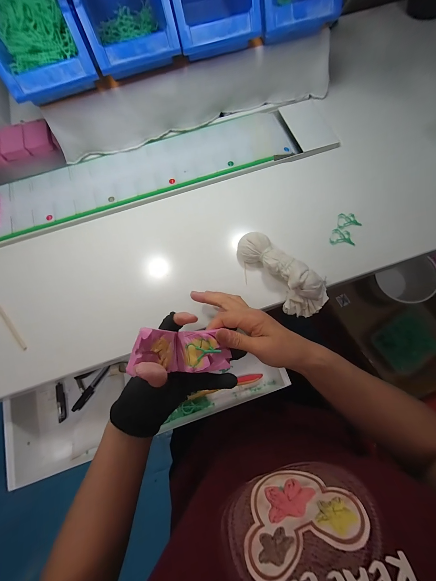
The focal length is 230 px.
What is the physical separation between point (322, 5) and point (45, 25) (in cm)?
40.5

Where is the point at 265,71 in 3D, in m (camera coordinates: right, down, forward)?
(0.090, -0.417, 0.433)

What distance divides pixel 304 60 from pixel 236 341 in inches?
21.05

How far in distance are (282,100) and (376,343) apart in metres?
0.600

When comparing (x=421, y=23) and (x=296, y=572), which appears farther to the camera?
(x=421, y=23)

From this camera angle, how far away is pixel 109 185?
0.426m

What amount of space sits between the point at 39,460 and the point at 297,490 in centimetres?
42.0

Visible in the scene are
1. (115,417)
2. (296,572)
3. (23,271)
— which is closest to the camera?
(296,572)

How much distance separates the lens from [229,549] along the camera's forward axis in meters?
0.175

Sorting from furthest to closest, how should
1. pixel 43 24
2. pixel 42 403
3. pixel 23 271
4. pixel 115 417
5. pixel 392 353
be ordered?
pixel 392 353 > pixel 23 271 > pixel 42 403 > pixel 43 24 > pixel 115 417

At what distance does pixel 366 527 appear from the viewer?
16.6 centimetres

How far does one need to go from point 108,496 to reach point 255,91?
2.242 feet

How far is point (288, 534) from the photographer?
175mm

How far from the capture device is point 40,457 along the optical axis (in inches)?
15.08

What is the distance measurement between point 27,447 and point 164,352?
33.9 cm

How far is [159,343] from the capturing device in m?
0.235

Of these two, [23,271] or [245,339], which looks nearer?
[245,339]

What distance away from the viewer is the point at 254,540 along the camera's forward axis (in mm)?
180

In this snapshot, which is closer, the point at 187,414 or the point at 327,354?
the point at 327,354

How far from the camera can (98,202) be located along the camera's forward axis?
0.415 m

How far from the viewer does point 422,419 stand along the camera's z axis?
0.828 ft

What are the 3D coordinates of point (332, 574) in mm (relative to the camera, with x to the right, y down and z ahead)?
(74, 184, 147)

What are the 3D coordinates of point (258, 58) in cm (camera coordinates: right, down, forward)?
(7.1, -40.4, 39.5)
